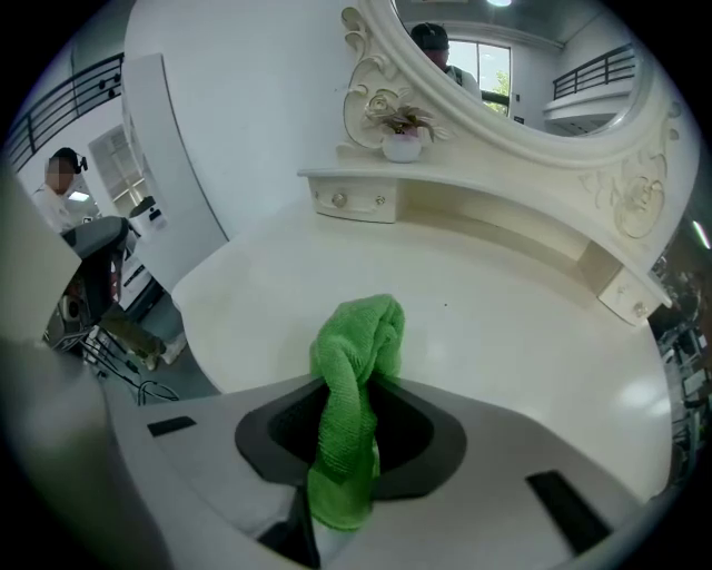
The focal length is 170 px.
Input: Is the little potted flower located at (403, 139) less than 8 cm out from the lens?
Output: No
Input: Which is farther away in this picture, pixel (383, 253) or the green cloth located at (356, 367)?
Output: pixel (383, 253)
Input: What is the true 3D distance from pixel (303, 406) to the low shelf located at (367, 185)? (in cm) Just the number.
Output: 27.1
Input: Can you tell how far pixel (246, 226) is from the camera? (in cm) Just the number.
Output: 81.4
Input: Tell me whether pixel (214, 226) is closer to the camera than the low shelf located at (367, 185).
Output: No
